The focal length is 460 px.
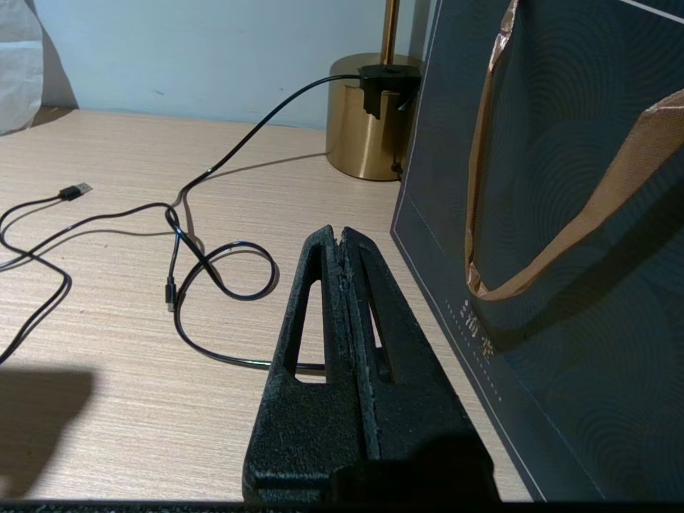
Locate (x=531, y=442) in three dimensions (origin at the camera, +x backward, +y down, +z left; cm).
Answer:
(-30.5, 11.9, -12.1)

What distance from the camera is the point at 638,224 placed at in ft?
0.678

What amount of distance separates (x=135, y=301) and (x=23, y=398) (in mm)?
111

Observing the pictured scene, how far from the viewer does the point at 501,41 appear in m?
0.267

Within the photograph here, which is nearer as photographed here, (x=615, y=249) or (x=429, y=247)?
(x=615, y=249)

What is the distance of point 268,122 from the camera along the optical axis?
65.3 centimetres

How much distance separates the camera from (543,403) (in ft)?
0.947

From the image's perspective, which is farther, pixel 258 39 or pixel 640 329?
pixel 258 39

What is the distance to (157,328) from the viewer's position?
365 millimetres

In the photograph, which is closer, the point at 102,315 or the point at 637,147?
the point at 637,147

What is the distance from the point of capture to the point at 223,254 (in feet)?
1.443

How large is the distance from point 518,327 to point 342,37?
43.4 centimetres

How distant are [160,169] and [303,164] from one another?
17.4 centimetres

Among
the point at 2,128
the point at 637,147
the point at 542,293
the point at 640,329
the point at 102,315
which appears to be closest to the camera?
the point at 637,147

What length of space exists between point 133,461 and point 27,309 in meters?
0.178

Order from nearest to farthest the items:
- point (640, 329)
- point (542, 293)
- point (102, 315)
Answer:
1. point (640, 329)
2. point (542, 293)
3. point (102, 315)

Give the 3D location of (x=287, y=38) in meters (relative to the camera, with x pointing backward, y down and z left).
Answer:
(-0.578, -0.276, 0.070)

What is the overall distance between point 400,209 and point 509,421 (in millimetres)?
218

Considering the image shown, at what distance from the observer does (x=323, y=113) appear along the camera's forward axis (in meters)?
0.643

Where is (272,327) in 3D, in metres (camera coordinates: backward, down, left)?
(-0.378, 0.059, 0.058)

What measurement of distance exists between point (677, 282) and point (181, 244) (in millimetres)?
385

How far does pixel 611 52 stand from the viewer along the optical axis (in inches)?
8.20

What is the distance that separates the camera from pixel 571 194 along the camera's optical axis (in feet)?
0.796
